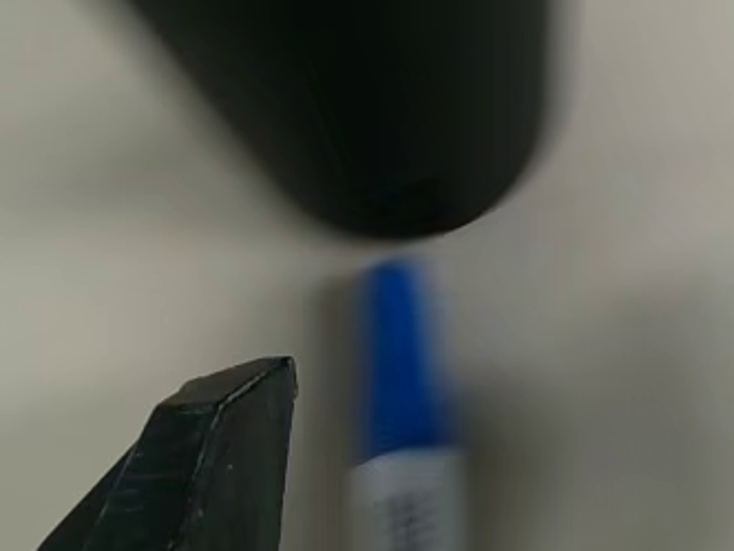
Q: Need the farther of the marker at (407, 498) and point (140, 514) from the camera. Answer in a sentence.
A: Of the marker at (407, 498) and point (140, 514), the more remote from the camera is the marker at (407, 498).
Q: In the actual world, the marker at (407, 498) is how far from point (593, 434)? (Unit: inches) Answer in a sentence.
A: As the crow flies, the marker at (407, 498) to point (593, 434) is 1.2 inches.
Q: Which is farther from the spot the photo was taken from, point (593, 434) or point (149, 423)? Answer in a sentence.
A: Comparing point (593, 434) with point (149, 423), the object at greater depth is point (593, 434).
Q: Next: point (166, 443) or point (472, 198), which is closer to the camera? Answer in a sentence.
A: Of point (166, 443) and point (472, 198), the one in front from the camera's view is point (166, 443).
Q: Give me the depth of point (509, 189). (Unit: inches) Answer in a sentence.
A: From where the picture was taken, point (509, 189) is about 6.1 inches away.
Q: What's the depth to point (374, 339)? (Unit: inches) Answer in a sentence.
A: From the viewpoint of this photo, point (374, 339) is 5.5 inches away.
